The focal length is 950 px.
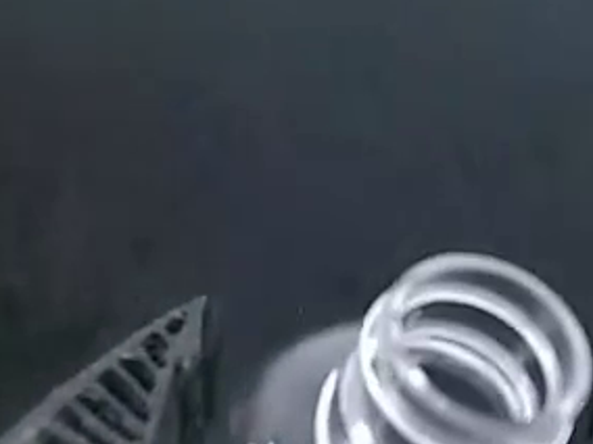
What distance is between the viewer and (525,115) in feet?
0.926

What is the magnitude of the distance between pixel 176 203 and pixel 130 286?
2.8cm

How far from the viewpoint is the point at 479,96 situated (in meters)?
0.285

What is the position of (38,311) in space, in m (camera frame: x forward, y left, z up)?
(0.210, 0.056, -0.020)

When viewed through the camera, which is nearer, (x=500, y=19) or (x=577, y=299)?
(x=577, y=299)

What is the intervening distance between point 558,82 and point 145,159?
135 mm

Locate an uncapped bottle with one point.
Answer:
(466, 370)

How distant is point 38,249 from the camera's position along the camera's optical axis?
22.1cm

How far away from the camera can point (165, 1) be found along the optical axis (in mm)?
291

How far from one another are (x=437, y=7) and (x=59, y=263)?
16.1cm

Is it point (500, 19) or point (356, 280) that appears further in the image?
point (500, 19)

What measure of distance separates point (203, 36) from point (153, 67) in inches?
0.86

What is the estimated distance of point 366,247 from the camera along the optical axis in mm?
237

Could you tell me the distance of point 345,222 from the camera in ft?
0.792

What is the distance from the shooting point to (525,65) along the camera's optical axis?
29.9 centimetres

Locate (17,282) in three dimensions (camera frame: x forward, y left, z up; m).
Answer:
(0.214, 0.062, -0.013)

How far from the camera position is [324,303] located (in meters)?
0.223
